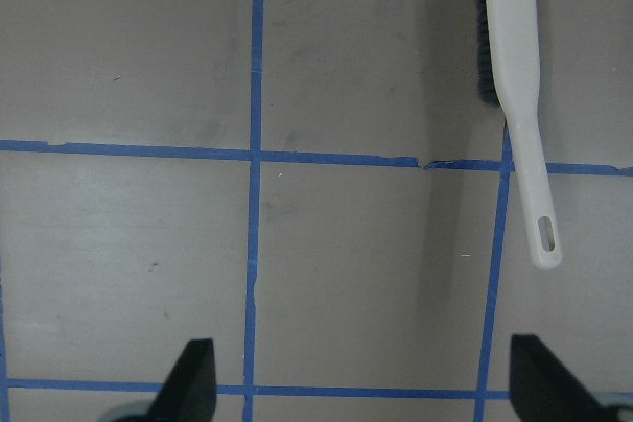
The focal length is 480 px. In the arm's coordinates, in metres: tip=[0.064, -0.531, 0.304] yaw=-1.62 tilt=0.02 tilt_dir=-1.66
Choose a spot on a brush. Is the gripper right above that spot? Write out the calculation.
Brush: pixel (508, 60)
Spot straight below the gripper: (330, 203)
Error right in the picture ≈ 0.147 m
Error up in the picture ≈ 0.125 m
Picture right, in the arm's axes = (cos(yaw), sin(yaw)) = (cos(-1.62), sin(-1.62)) = (-0.049, -0.999)
Picture up, in the arm's axes = (-sin(yaw), cos(yaw)) = (0.999, -0.049)
Move = error right · picture right + error up · picture up = 0.147 · (-0.049, -0.999) + 0.125 · (0.999, -0.049) = (0.118, -0.153) m
New position = tip + move = (0.064, -0.531) + (0.118, -0.153) = (0.182, -0.684) m
Length of the move = √(0.118² + (-0.153)²) = 0.193 m
Lined up (within 0.02 m)? 0.193 ≥ 0.02, so no
